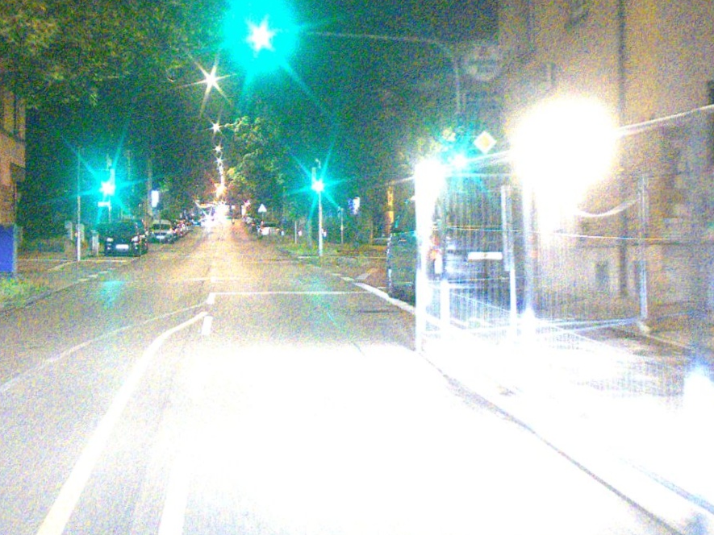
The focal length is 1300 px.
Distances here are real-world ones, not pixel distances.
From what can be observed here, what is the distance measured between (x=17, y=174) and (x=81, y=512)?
4731 cm

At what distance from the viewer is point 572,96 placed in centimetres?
2655

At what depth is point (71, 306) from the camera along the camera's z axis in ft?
79.0

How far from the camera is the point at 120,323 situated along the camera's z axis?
64.7 feet

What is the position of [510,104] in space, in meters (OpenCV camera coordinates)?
(3.74, -3.84, 32.28)

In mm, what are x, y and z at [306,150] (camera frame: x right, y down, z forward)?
(-2187, -4889, 56796)

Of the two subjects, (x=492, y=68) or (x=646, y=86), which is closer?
(x=646, y=86)

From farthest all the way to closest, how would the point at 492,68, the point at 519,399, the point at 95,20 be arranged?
the point at 492,68
the point at 95,20
the point at 519,399

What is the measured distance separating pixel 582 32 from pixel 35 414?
17741 millimetres

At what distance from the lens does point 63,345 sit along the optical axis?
1651 centimetres

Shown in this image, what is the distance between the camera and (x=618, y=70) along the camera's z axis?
23.5 meters

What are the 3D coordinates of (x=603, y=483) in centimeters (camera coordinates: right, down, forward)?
(143, 121, 782)

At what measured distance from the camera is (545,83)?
28.0m

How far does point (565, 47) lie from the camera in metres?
27.1

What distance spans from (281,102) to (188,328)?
130ft

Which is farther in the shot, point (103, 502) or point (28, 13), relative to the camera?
point (28, 13)

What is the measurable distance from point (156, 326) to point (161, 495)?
11826mm

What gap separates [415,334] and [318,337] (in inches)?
51.9

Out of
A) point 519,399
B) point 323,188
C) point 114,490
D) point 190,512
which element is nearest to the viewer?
point 190,512

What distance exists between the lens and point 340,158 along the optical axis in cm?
5929

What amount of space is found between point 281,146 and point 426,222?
142 feet

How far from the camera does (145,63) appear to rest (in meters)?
28.2

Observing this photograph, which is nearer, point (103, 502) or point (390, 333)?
point (103, 502)
